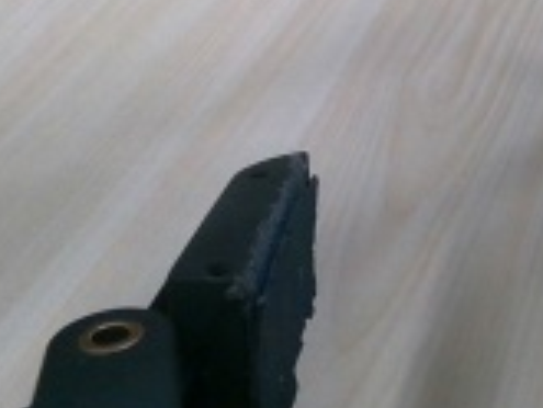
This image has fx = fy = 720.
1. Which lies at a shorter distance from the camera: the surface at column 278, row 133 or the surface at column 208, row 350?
surface at column 208, row 350
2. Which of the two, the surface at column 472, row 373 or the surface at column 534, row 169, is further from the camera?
surface at column 534, row 169
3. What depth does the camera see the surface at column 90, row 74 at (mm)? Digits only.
247
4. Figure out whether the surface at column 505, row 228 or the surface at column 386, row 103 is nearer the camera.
surface at column 505, row 228
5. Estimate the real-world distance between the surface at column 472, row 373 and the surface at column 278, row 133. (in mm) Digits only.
96
